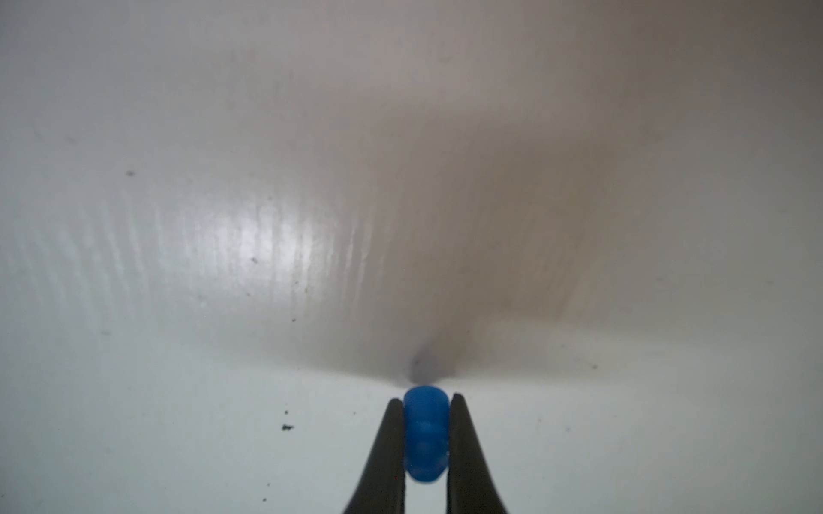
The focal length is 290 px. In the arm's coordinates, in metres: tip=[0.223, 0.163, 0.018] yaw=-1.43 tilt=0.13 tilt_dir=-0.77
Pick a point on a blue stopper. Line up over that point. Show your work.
Blue stopper: at (426, 441)
Where the gripper would land: (419, 416)
Gap right in the picture ≈ 0.001 m
Gap up in the picture ≈ 0.004 m
Picture right, in the arm's axes = (cos(yaw), sin(yaw)) = (cos(-1.43), sin(-1.43)) = (0.140, -0.990)
Picture up, in the arm's axes = (-sin(yaw), cos(yaw)) = (0.990, 0.140)
Move = gap right × picture right + gap up × picture up = 0.001 × (0.140, -0.990) + 0.004 × (0.990, 0.140) = (0.004, 0.000) m
New position = tip + move = (0.223, 0.163) + (0.004, 0.000) = (0.227, 0.163) m
Length of the move = √(0.004² + 0.000²) = 0.004 m
Lined up before moving (within 0.02 m)? 0.004 < 0.02, so yes
